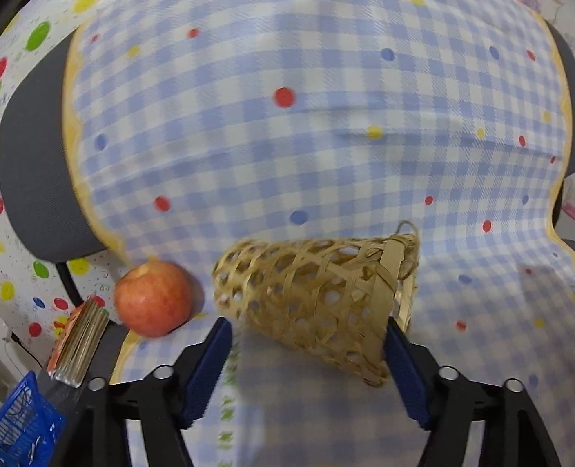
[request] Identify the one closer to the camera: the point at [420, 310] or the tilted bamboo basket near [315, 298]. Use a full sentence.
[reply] Between the point at [420, 310] and the tilted bamboo basket near [315, 298], the one more in the foreground is the tilted bamboo basket near [315, 298].
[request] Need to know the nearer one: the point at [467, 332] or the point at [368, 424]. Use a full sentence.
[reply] Looking at the point at [467, 332] and the point at [368, 424], the camera sits closer to the point at [368, 424].
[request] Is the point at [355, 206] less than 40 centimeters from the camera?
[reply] yes
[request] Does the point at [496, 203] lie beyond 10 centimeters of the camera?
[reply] yes
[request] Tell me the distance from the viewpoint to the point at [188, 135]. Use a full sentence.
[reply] From where the picture was taken, the point at [188, 135] is about 16.4 centimeters away.
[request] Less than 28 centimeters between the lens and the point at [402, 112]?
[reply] yes
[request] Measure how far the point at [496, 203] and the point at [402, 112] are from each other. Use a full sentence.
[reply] In the real scene, the point at [496, 203] and the point at [402, 112] are separated by 16.8 centimeters, point to point.
